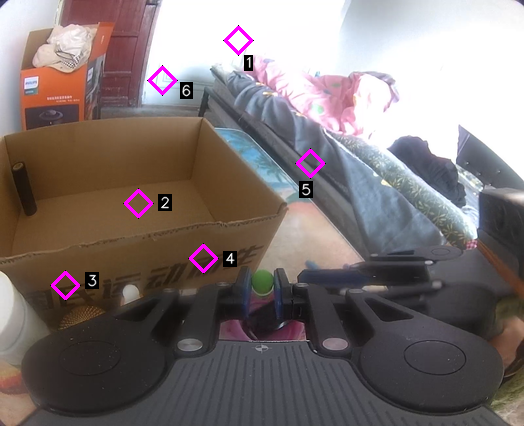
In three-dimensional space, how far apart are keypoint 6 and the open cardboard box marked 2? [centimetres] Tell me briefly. approx 183.3 centimetres
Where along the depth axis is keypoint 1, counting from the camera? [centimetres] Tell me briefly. Around 167.4 centimetres.
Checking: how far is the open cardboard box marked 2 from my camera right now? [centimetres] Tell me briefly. Roughly 31.1 centimetres from the viewpoint.
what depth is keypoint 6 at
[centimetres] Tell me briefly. Roughly 164.5 centimetres from the viewpoint.
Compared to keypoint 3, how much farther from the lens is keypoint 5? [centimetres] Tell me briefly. By about 44.7 centimetres.
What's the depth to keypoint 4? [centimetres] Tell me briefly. Roughly 19.8 centimetres from the viewpoint.
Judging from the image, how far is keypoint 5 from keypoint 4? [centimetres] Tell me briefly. Just about 44.2 centimetres.
